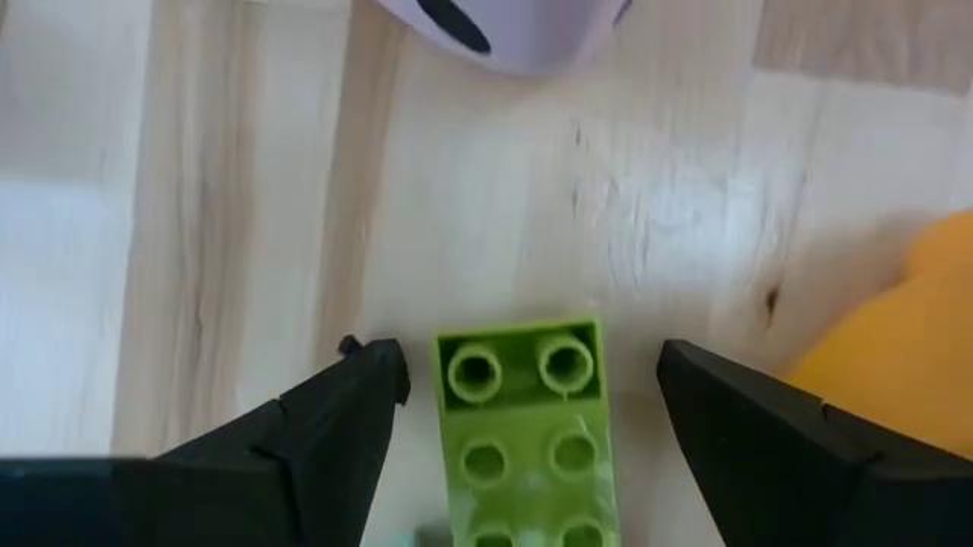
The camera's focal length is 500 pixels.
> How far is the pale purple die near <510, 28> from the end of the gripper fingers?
0.066 meters.
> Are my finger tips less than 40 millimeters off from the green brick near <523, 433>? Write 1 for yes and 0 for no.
1
